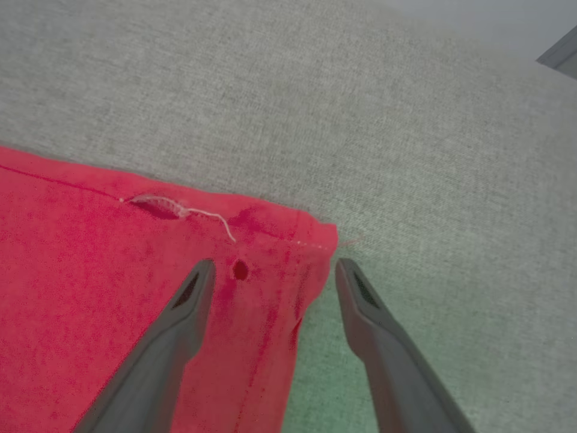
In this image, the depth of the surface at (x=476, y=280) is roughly 5.9 in.
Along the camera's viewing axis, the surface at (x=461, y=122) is 6.8 in out.
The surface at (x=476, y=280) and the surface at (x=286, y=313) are 3.7 in apart.
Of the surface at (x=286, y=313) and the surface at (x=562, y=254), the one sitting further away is the surface at (x=562, y=254).
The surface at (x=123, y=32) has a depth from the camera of 6.0 in.
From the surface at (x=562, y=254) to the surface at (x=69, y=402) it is 9.4 in.
